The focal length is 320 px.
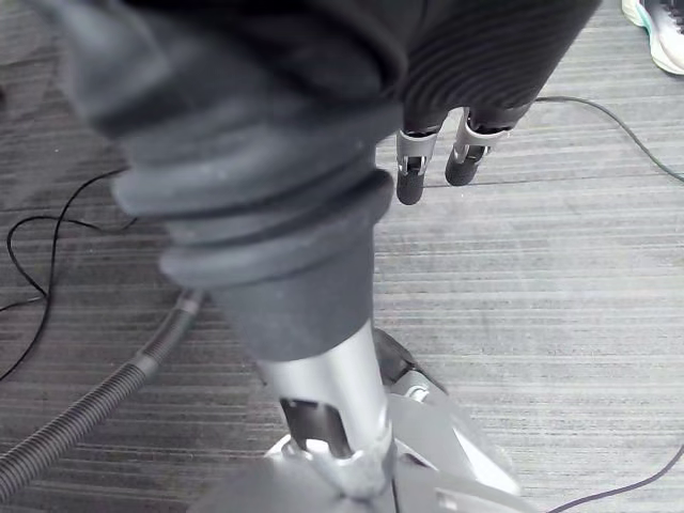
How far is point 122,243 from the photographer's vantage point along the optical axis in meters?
0.652

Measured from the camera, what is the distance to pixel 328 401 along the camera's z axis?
0.083 meters

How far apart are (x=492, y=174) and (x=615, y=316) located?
12.81 inches

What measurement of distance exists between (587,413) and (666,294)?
256 mm

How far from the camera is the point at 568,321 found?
1.788 ft

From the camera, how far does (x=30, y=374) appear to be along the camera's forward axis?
1.907ft

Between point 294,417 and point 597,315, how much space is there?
64.5 centimetres

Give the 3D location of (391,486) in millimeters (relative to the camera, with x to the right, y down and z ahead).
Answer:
(23, 88, 132)

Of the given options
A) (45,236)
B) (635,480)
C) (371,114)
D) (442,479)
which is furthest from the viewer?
(45,236)

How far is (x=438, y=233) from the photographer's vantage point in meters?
0.608

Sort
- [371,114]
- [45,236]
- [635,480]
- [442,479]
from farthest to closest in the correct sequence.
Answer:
1. [45,236]
2. [635,480]
3. [442,479]
4. [371,114]

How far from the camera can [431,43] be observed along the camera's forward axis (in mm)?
81

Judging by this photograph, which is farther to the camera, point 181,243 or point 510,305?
point 510,305

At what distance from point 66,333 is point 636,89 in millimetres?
1253

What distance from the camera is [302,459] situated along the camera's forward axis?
0.095 m

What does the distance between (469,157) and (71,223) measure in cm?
79.8

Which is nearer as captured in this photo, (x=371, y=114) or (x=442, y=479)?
(x=371, y=114)

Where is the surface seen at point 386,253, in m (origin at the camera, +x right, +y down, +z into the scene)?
(0.097, -0.029, 0.602)

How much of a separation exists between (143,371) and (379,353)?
36.8cm

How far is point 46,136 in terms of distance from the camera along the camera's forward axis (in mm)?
751

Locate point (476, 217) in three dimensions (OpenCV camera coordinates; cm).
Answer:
(26.8, -9.8, 61.2)

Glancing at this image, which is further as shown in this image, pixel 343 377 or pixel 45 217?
pixel 45 217

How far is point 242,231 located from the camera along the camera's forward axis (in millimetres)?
63
